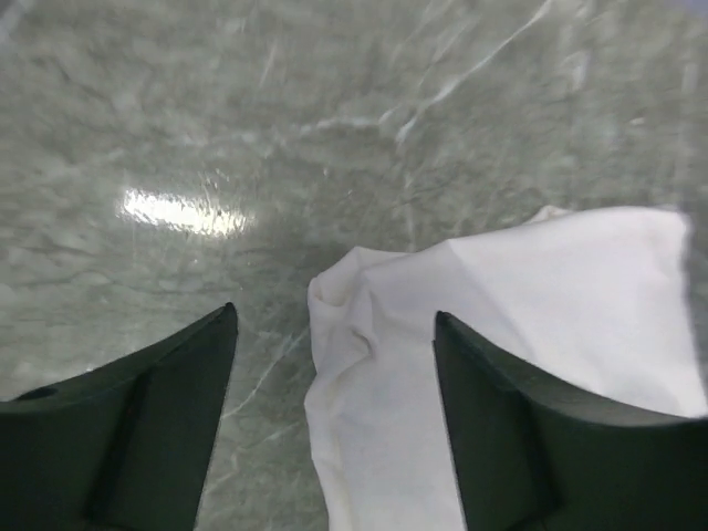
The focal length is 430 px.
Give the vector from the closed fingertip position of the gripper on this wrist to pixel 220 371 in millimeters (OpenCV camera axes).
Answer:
(-35, 14, -16)

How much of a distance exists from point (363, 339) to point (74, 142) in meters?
0.21

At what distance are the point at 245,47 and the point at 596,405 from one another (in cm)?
26.8

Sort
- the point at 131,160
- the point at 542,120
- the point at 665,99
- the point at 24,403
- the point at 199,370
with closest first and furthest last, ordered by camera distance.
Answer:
the point at 24,403, the point at 199,370, the point at 131,160, the point at 542,120, the point at 665,99

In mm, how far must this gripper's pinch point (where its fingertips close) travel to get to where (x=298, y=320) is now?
133

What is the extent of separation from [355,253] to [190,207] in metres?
0.11

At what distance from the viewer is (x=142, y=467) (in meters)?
0.09

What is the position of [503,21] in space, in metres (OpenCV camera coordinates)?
(0.105, -0.172, 0.298)

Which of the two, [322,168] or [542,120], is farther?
[542,120]

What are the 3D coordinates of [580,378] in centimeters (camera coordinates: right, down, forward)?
(16.2, 7.9, 30.6)

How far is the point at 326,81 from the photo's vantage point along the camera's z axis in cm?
27.3

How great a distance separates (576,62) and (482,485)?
12.74 inches

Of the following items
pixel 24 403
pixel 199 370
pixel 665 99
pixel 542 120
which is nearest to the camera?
pixel 24 403

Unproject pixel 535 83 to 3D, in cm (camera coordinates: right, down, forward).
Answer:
(13.1, -13.2, 30.7)

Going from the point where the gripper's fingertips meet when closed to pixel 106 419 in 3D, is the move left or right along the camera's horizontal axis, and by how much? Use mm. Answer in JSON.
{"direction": "left", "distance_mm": 36}

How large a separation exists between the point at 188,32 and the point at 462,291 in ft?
0.78

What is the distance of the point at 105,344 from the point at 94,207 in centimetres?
8.0

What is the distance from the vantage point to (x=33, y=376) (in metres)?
0.25

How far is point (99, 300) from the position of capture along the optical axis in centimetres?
25.1

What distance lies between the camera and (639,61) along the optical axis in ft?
1.07

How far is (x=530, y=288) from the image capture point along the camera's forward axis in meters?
0.31

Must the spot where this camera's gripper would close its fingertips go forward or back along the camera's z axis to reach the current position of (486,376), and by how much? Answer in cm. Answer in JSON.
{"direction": "back", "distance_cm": 5.6}

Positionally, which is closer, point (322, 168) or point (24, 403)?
point (24, 403)

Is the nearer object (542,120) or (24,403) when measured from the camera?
(24,403)

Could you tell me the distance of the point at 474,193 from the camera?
0.30 m

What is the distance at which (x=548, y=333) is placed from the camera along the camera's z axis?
1.017 ft

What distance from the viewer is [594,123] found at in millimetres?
319
